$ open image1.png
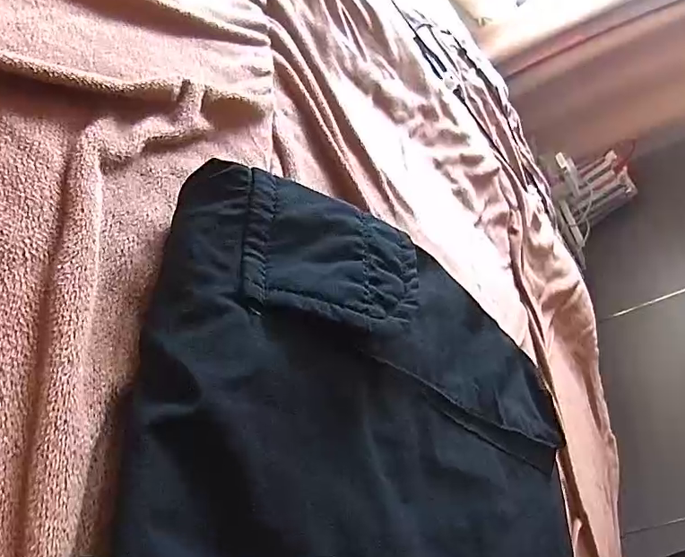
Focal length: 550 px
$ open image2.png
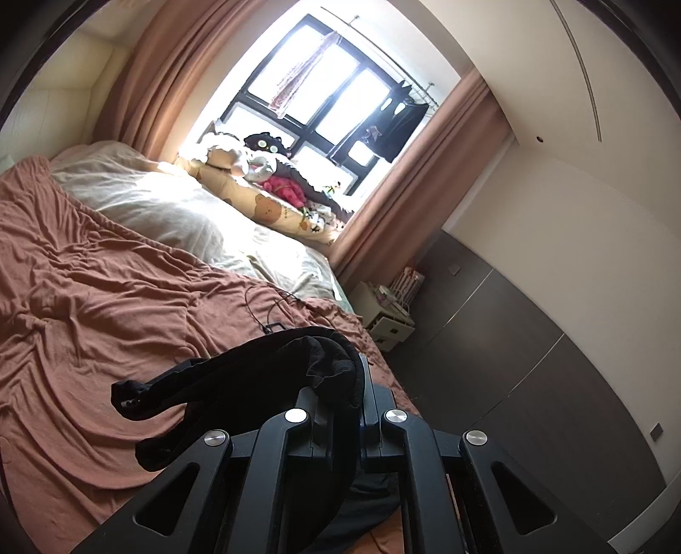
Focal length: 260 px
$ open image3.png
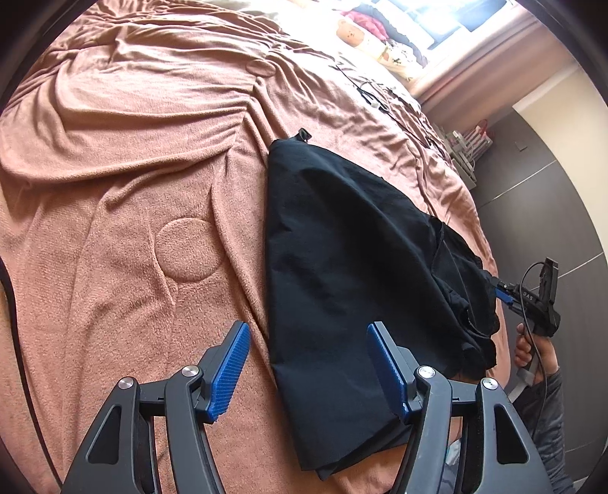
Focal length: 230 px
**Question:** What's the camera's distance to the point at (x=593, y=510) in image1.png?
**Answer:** 22.4 inches

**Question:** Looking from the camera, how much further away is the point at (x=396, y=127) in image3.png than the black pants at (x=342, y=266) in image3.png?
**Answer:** 10.2 inches

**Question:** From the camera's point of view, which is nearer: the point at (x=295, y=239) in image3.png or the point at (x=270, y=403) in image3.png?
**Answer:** the point at (x=270, y=403) in image3.png

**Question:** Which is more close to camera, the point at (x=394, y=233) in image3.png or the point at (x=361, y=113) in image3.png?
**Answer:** the point at (x=394, y=233) in image3.png

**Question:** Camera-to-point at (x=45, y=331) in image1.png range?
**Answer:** 4.5 inches

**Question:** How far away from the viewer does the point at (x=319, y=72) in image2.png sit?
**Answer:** 60.3 inches

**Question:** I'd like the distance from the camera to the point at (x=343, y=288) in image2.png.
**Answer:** 72.3 inches

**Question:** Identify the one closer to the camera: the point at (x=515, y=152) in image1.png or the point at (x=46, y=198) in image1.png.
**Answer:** the point at (x=46, y=198) in image1.png

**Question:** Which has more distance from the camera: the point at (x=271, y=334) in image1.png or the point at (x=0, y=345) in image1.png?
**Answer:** the point at (x=271, y=334) in image1.png

